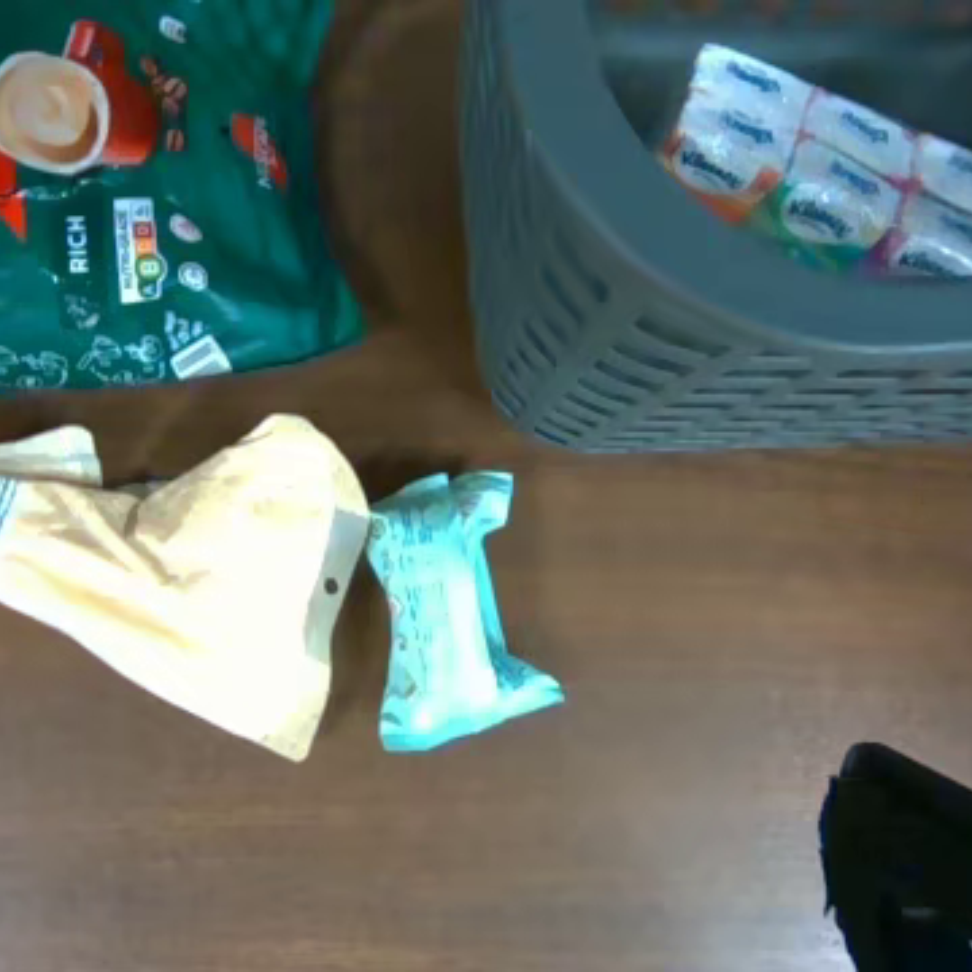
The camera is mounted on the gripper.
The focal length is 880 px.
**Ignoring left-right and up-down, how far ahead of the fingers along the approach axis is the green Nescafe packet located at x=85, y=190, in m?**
Approximately 0.312 m.

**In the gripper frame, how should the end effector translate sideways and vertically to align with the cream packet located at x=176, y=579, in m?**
The gripper should go 0.101 m to the left and 0.132 m down.

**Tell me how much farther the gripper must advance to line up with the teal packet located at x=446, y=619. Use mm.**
About 243 mm along the axis.

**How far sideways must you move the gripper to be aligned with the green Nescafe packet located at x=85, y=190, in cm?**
It comes to 13.6 cm to the left.

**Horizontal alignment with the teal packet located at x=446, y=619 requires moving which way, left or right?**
Right!

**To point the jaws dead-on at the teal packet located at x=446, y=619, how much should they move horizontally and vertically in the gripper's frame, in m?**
The sideways and vertical offset from the gripper's axis to the teal packet located at x=446, y=619 is 0.016 m to the right and 0.144 m down.

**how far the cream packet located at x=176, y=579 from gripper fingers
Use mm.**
Around 304 mm, I'd say.

